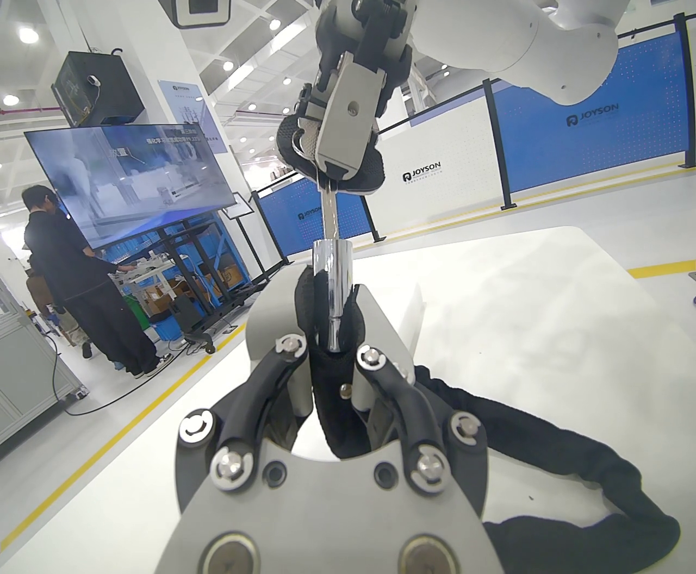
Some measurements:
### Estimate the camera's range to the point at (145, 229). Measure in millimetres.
1982 mm

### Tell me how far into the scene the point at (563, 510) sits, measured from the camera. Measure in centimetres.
14.3 cm

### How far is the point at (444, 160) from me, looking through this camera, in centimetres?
271.1 cm

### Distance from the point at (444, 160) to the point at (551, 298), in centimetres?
291.6 cm

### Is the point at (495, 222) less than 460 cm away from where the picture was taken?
Yes

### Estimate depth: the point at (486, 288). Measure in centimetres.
40.0 cm

